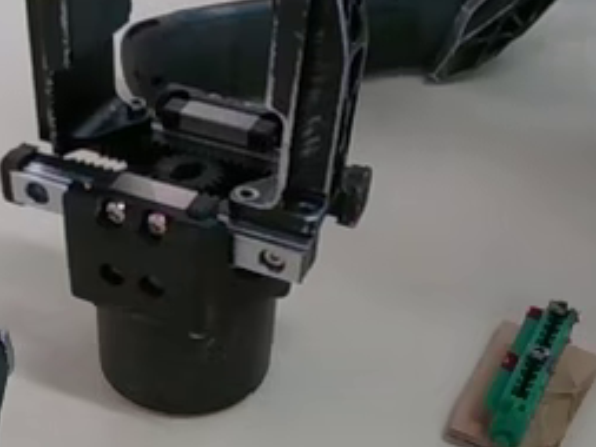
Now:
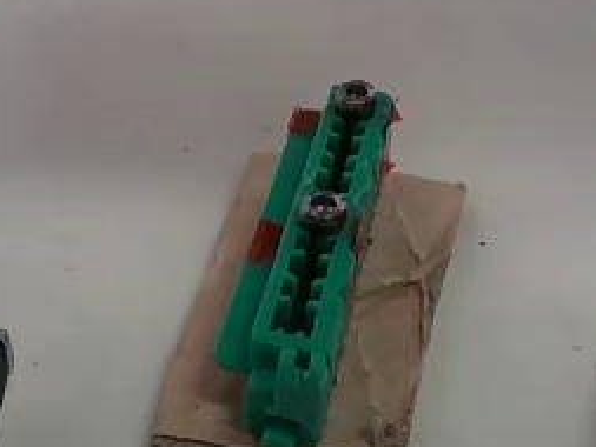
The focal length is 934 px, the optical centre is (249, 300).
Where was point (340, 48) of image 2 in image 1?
[555, 274]
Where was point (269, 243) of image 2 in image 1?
[512, 361]
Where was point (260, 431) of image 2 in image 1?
[495, 436]
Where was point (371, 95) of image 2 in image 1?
[568, 308]
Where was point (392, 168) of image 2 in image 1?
[571, 342]
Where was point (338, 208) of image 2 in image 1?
[545, 353]
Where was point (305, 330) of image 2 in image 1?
[523, 398]
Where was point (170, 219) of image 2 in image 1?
[461, 342]
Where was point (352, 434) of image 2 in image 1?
out of view
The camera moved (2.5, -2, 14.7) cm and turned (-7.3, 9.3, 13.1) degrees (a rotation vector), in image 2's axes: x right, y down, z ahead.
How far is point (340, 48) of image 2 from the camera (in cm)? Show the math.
In image 1: (555, 274)
Lens distortion: small
Corrected for the turn = (555, 274) rotated by (7.3, -9.3, -13.1) degrees = (372, 107)
Parallax in y = 107 - 48 = 59 px
Pixels from centre = 107 - 300 = -193 px
Depth = (focal length * move down - pixels from centre * move ahead) / parallax = (934 * (-2) - (-193) * 14.7) / 59 = (-1868 - (-2837.1)) / 59 = 969.1 / 59 = 16.4 cm
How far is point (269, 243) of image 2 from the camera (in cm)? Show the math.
In image 1: (512, 361)
Lens distortion: small
Corrected for the turn = (512, 361) rotated by (7.3, -9.3, -13.1) degrees = (349, 200)
Parallax in x = 349 - 269 = 80 px
Pixels from centre = 349 - 249 = 100 px
Depth = (focal length * move right - pixels from centre * move ahead) / parallax = (934 * 2.5 - 100 * 14.7) / 80 = (2335 - 1470) / 80 = 865 / 80 = 10.8 cm
